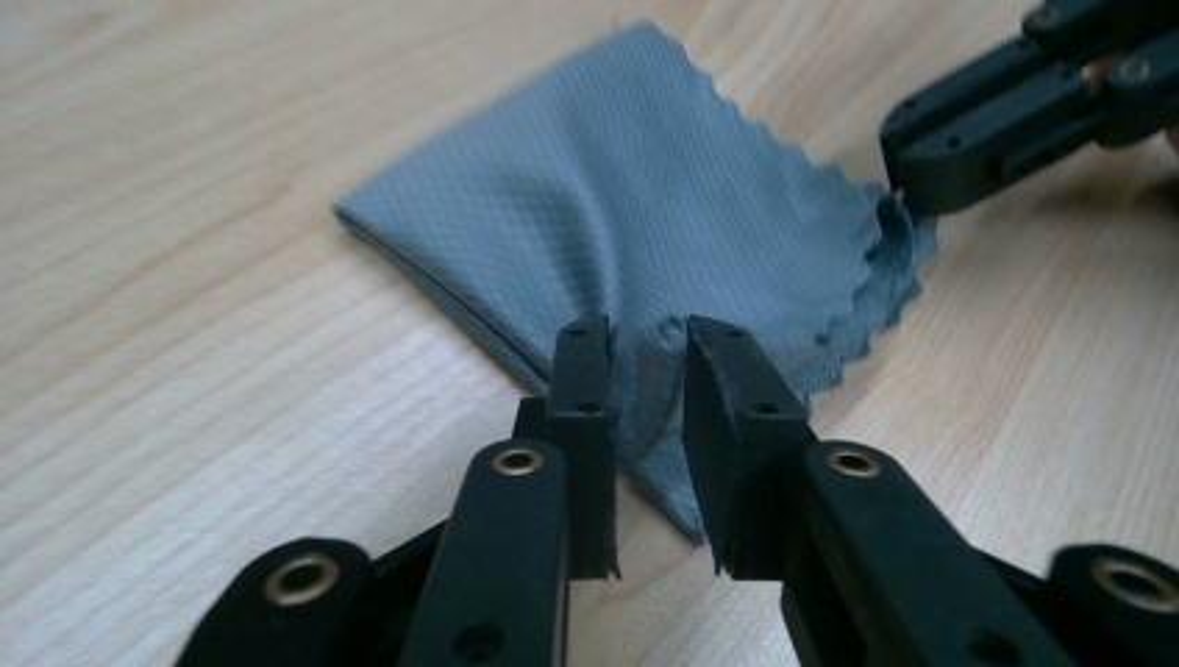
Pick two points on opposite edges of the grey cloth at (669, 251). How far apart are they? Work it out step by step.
Physical span: about 11.5 cm
Opposite edges: (501, 100), (822, 388)
Span in the image = sqrt((822 - 501)^2 + (388 - 100)^2) = 431 px
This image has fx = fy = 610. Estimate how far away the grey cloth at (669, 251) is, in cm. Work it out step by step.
Distance from the camera = focal length * physical span / span in the image = 610 * 11.5 / 431 = 16.3 cm
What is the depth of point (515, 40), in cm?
20.6
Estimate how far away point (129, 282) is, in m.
0.14
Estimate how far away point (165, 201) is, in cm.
15.1
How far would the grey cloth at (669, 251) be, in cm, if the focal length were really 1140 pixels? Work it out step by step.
Distance from the camera = focal length * physical span / span in the image = 1140 * 11.5 / 431 = 30.4 cm
